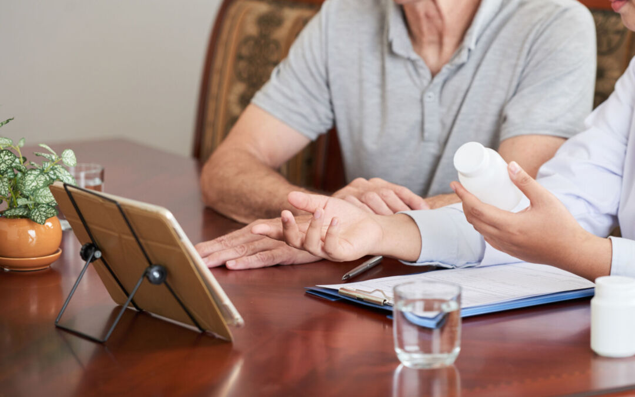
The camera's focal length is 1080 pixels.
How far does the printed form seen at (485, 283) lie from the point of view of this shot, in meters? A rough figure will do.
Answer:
1.22 meters
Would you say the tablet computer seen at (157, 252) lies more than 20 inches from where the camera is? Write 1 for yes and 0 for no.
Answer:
1
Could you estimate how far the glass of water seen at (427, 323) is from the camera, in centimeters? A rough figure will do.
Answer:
97 centimeters
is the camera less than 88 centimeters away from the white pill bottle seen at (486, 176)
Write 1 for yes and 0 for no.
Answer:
0
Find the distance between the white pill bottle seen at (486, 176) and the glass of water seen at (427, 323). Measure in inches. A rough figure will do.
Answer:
8 inches
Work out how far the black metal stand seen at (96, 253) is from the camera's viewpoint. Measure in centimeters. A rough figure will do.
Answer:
110 centimeters
